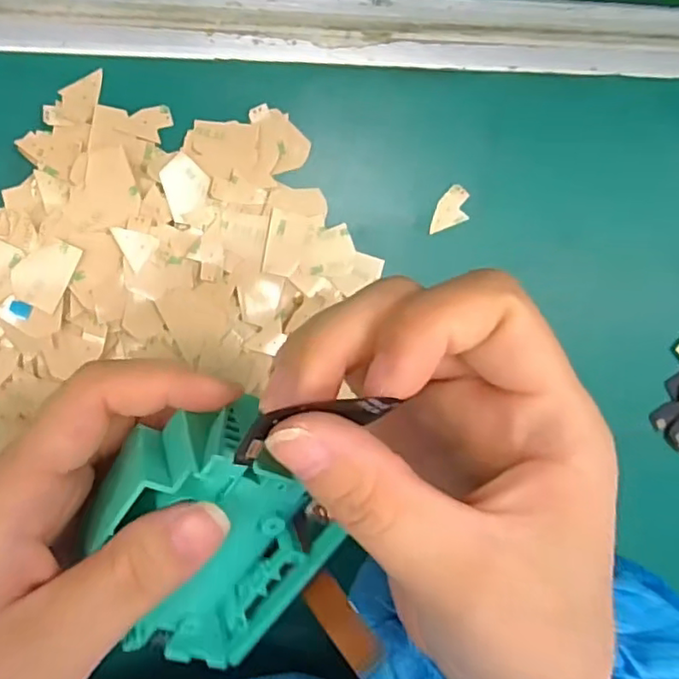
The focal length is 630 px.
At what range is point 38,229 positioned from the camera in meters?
0.24

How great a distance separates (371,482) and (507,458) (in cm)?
3.6

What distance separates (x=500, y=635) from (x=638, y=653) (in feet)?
0.27

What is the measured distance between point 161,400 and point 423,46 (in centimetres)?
22.3

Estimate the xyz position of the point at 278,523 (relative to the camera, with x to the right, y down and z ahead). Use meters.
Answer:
(-0.019, 0.049, 0.182)

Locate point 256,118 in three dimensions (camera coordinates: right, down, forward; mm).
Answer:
(-39, -102, 272)

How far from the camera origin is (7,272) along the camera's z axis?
0.24 m

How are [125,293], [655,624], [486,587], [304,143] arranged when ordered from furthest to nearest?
[304,143] > [125,293] > [655,624] > [486,587]

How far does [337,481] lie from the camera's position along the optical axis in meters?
0.14

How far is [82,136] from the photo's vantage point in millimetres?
246

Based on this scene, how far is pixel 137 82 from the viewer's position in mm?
254

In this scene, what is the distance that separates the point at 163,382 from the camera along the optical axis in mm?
169

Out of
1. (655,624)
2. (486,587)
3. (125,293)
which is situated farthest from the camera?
(125,293)

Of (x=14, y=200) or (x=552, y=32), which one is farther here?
(x=552, y=32)

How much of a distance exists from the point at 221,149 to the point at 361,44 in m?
0.09

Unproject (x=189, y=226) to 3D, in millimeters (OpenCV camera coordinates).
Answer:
(-67, -50, 261)

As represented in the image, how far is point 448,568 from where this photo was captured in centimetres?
15.1

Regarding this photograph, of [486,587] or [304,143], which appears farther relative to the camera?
[304,143]

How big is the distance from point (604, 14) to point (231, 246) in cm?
23.0

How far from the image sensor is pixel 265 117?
0.897ft

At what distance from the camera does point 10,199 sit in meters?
0.24

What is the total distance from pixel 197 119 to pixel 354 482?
188 mm

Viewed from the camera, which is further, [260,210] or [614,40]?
[614,40]
